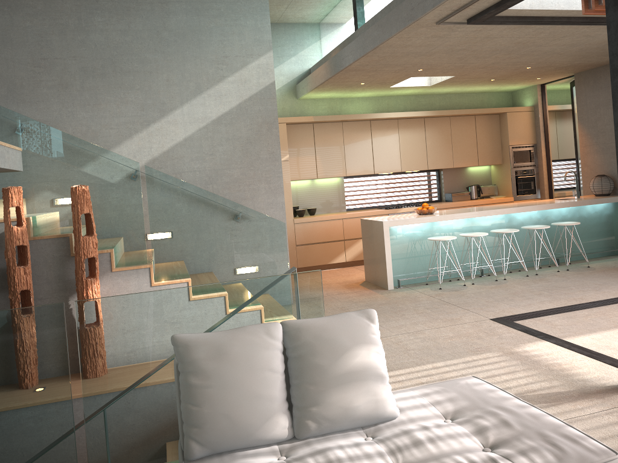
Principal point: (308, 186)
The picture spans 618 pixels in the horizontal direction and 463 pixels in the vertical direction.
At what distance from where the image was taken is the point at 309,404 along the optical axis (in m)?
2.31

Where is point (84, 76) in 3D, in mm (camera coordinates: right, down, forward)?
(-2516, -1232, 5969)

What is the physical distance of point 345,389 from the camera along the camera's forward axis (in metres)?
2.33

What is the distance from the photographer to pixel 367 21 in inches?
271

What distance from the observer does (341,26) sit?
8445mm

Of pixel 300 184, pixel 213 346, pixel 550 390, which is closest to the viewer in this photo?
pixel 213 346

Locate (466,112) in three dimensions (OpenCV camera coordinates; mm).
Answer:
(2845, -1342, 9615)

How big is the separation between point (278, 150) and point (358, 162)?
2.98 meters

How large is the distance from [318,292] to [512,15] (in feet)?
12.0

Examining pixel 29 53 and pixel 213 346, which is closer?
pixel 213 346

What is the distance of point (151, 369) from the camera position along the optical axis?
283 centimetres

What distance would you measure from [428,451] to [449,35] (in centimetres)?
469

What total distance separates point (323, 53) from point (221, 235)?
534 centimetres

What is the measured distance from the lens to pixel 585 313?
5265 mm

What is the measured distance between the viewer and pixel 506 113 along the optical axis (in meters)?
9.87

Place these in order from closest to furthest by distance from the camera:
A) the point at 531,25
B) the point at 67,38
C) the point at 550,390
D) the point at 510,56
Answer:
1. the point at 550,390
2. the point at 531,25
3. the point at 67,38
4. the point at 510,56

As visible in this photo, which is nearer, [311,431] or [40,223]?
[311,431]

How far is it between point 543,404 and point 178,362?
2.34m

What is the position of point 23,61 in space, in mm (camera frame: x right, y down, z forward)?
(-3109, -1362, 5803)

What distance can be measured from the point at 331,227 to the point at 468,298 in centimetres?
317

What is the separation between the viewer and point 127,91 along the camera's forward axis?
6091 mm

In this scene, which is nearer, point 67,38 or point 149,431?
point 149,431

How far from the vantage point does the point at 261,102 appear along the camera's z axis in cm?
652
